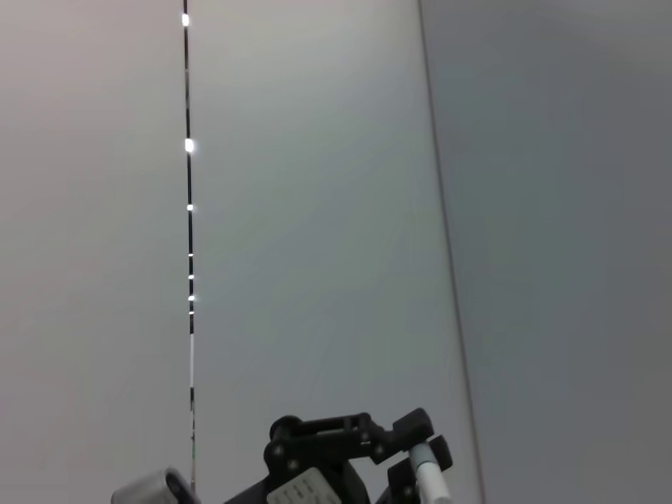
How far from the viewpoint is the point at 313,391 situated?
0.775 metres

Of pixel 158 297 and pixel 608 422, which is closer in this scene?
pixel 608 422

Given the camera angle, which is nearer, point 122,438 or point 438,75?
point 122,438

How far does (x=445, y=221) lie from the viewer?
880mm

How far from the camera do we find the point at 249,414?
74.7 centimetres

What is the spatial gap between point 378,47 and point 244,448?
0.580m

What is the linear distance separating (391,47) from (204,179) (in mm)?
344

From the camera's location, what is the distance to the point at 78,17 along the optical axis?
806 mm

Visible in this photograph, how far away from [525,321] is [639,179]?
0.700ft

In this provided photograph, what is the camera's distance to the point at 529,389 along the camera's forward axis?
2.347 ft

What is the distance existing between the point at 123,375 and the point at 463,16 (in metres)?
0.622

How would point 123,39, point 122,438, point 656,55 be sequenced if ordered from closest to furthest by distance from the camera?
point 656,55, point 122,438, point 123,39

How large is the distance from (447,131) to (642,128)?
33.3 cm

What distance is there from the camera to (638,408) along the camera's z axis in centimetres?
57.6

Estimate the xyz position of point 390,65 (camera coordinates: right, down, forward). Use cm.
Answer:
(6.8, -27.2, 92.1)

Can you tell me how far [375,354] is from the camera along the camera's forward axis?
80.7cm

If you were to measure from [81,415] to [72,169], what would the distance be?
0.283m

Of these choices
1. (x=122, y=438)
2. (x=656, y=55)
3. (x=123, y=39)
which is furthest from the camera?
(x=123, y=39)

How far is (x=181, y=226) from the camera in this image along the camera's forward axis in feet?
2.555

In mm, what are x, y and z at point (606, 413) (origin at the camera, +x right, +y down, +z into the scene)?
(250, 151, 610)

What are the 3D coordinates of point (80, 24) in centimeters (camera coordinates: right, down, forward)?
(-32.9, -28.8, 80.5)

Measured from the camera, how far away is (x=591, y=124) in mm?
635

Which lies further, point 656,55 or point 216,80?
point 216,80
